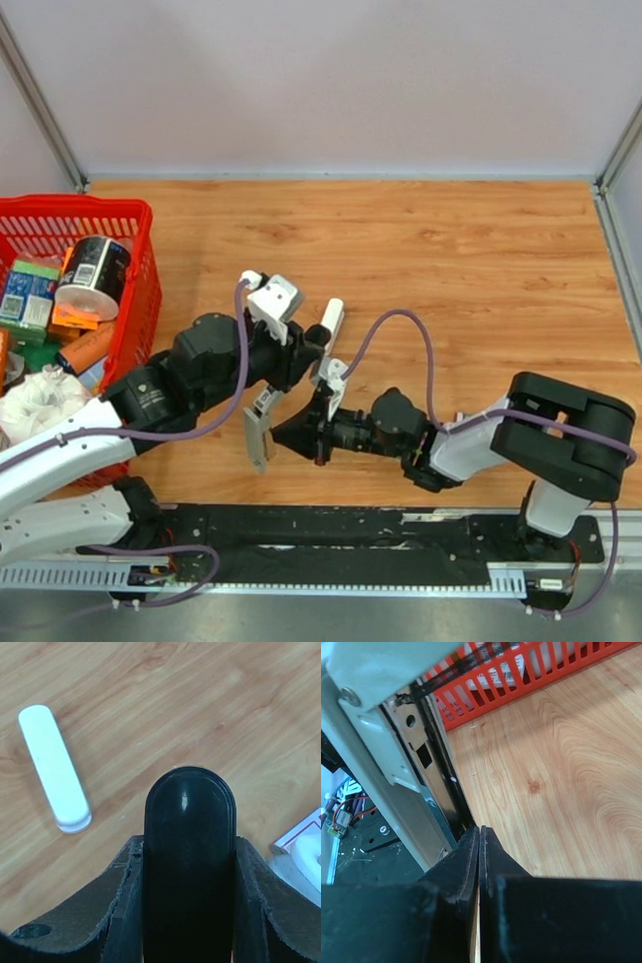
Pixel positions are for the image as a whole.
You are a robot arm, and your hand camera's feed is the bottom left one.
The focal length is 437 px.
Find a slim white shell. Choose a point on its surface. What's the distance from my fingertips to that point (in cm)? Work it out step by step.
Where the fingertips would meet: pixel (190, 845), depth: about 14.9 cm
Slim white shell: pixel (54, 781), depth: about 34.5 cm
Forward = object depth - fingertip depth = 34.5 - 14.9 = 19.6 cm
Right of the fingertips: about -11.0 cm
Down from the fingertips: about -2.7 cm
Distance = sqrt(forward^2 + right^2 + down^2) = sqrt(19.6^2 + (-11.0)^2 + (-2.7)^2) = 22.6 cm
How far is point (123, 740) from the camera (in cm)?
41.5
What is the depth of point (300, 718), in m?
0.453
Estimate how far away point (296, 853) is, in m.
0.147
